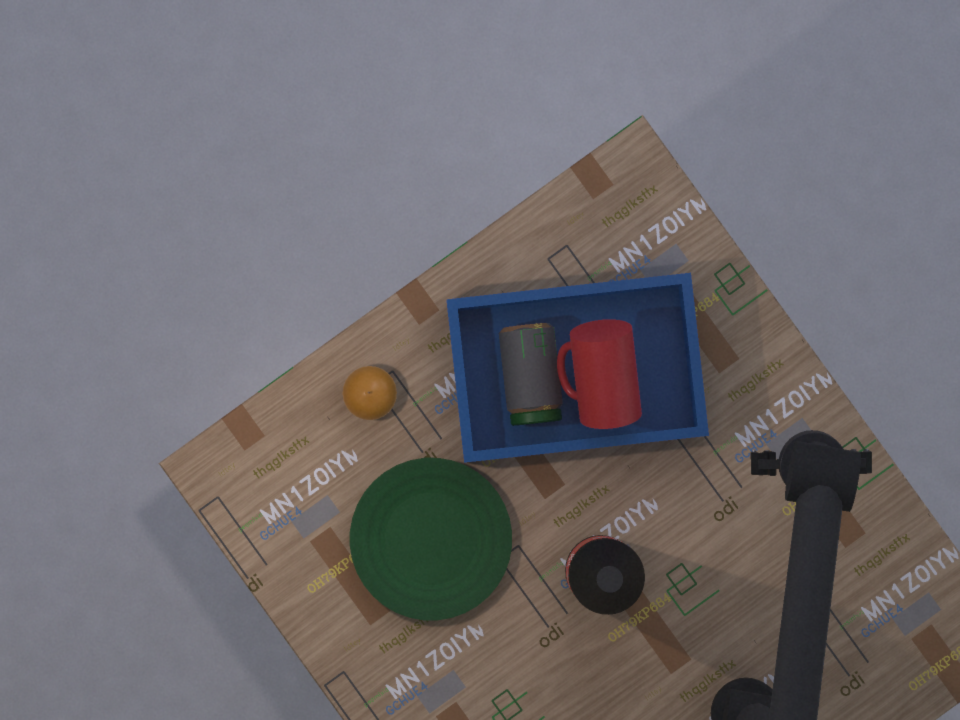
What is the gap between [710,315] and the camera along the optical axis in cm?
438.5

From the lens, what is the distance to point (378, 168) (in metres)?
5.172

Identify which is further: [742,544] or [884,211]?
[884,211]

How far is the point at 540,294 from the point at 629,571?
15.57 inches

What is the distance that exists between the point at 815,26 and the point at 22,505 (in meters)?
1.354

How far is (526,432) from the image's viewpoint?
172.34 inches

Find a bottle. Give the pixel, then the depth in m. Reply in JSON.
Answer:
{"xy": [604, 574], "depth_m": 4.065}

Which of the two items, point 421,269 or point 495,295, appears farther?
point 421,269

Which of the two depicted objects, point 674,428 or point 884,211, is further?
point 884,211

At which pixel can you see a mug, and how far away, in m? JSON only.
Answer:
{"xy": [603, 373], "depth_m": 4.245}

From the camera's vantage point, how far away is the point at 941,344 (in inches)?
203.38

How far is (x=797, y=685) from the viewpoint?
3772 millimetres

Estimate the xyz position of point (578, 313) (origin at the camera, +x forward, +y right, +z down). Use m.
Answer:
(4.381, 0.122, -0.058)

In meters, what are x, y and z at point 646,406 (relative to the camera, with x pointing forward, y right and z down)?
(4.378, 0.206, 0.058)

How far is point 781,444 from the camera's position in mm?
4380

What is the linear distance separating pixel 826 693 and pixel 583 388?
1.629 ft

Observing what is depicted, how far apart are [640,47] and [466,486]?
1047mm

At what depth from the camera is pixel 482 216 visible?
16.962ft

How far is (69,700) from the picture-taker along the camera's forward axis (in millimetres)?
5151
